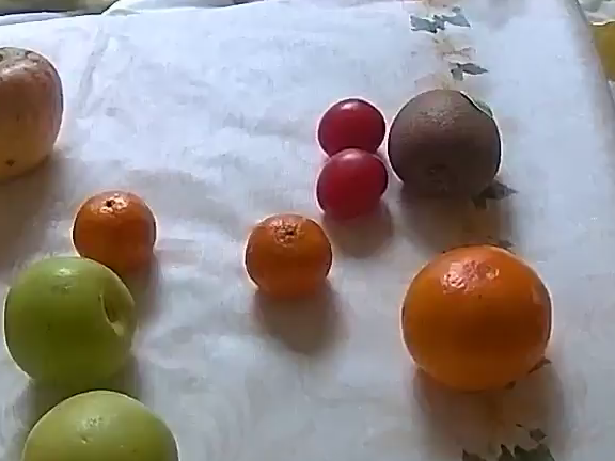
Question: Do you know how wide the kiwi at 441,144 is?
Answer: 5.0 cm.

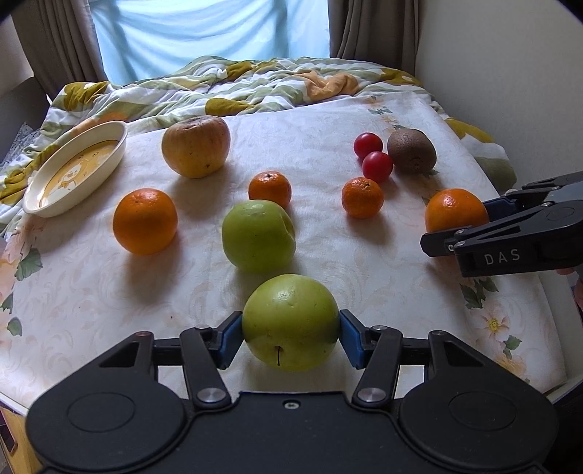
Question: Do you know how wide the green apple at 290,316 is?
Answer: 4.8 cm.

